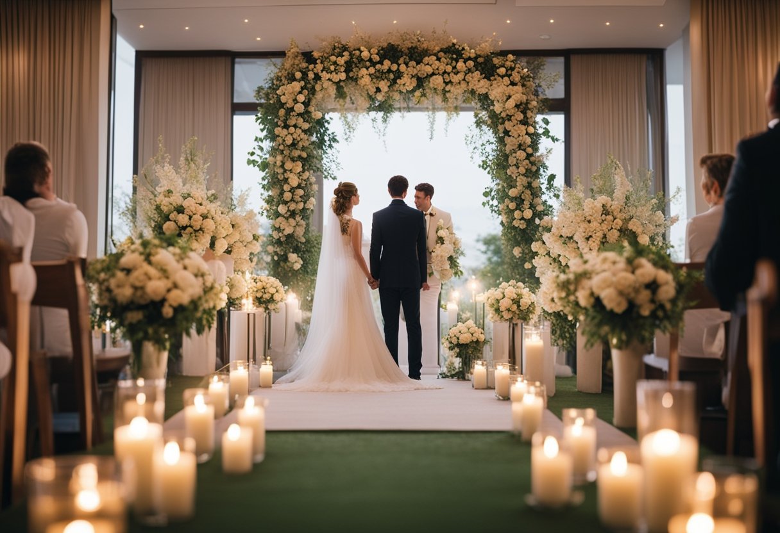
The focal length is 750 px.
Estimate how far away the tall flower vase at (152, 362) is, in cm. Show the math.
Edge pixels: (150, 341), (150, 379)
Actual size ~ 20.7 cm
Apparent size = 379 - 341 = 38 px
Depth = focal length * actual size / apparent size = 750 * 20.7 / 38 = 408.6 cm
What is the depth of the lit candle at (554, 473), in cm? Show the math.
Edge pixels: (552, 435), (552, 506)
Actual size ~ 24.1 cm
Apparent size = 506 - 435 = 71 px
Depth = focal length * actual size / apparent size = 750 * 24.1 / 71 = 254.6 cm
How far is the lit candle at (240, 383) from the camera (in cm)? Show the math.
Edge pixels: (236, 361), (237, 405)
Actual size ~ 29.9 cm
Apparent size = sqrt((237 - 236)**2 + (405 - 361)**2) = 44 px
Depth = focal length * actual size / apparent size = 750 * 29.9 / 44 = 509.7 cm
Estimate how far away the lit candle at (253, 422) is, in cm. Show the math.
Edge pixels: (254, 396), (254, 463)
Actual size ~ 29.2 cm
Apparent size = 463 - 396 = 67 px
Depth = focal length * actual size / apparent size = 750 * 29.2 / 67 = 326.9 cm
